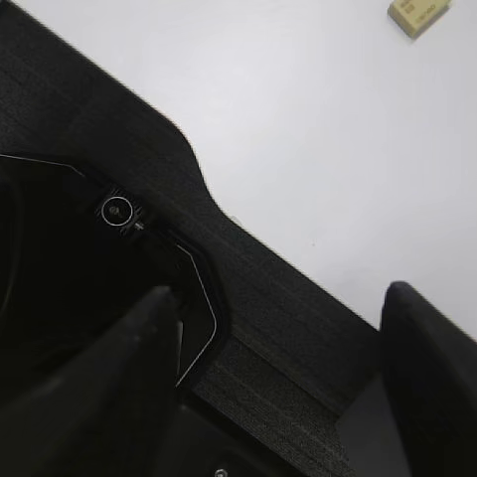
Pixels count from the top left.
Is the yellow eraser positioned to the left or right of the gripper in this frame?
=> Right.
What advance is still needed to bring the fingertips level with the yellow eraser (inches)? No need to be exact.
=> 8 in.
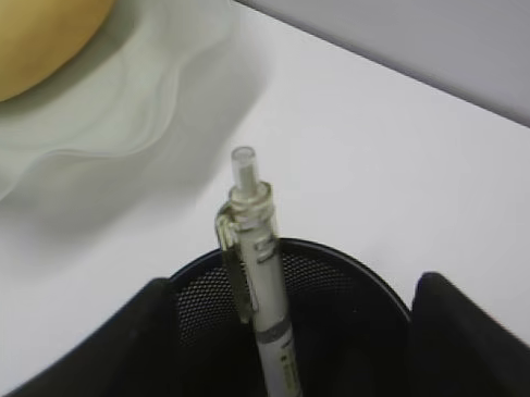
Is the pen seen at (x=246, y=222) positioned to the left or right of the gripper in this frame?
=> Left.
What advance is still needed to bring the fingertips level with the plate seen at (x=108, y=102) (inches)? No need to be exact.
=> 7 in.
